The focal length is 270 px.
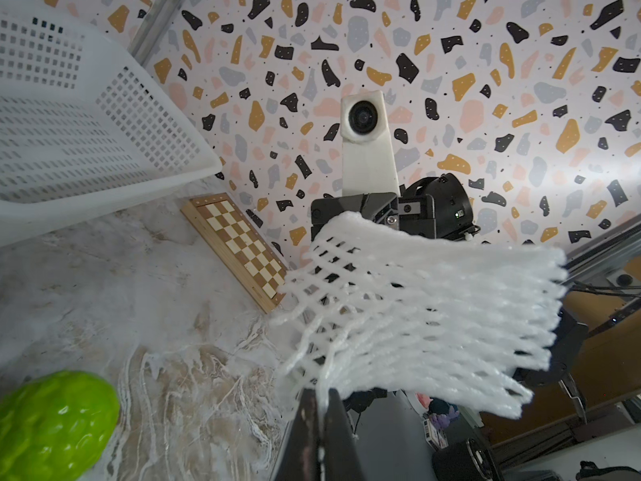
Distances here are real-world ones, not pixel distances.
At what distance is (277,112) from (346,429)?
68.7 centimetres

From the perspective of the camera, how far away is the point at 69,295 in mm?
285

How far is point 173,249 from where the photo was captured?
0.428 metres

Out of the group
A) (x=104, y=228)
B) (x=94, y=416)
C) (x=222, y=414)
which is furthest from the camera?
(x=104, y=228)

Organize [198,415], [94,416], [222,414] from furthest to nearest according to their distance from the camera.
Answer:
1. [222,414]
2. [198,415]
3. [94,416]

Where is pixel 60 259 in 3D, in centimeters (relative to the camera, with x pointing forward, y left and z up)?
(29.9, 28.4, -2.0)

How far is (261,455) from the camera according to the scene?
0.339m

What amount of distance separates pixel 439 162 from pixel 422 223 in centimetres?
48.3

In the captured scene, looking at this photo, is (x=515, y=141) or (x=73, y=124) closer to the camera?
(x=73, y=124)

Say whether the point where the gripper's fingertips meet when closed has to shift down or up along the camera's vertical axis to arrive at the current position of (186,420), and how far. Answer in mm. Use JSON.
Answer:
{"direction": "down", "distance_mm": 135}

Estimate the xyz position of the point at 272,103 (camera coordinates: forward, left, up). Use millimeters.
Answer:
(658, 114, 306)

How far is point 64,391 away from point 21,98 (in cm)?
40.0

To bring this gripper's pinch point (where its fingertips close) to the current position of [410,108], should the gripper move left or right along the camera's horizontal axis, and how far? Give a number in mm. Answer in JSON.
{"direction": "right", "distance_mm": 203}

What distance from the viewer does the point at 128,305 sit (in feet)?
1.066

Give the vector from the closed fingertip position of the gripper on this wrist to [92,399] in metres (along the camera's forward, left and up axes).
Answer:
(0.103, 0.169, -0.055)

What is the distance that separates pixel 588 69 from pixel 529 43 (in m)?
0.127

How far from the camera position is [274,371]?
0.439m

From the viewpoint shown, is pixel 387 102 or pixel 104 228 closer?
pixel 104 228

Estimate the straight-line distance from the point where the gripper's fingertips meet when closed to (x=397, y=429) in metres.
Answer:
0.674

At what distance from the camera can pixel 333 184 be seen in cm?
68.4

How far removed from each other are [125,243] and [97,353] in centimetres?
14.5

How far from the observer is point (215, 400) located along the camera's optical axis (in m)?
0.336

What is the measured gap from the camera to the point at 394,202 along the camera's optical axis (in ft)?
0.691

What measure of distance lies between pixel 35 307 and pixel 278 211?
1.661 ft

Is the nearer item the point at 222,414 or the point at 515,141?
the point at 222,414

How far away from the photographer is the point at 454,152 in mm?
626

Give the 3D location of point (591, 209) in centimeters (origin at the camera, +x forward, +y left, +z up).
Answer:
(59.1, -60.3, 6.4)
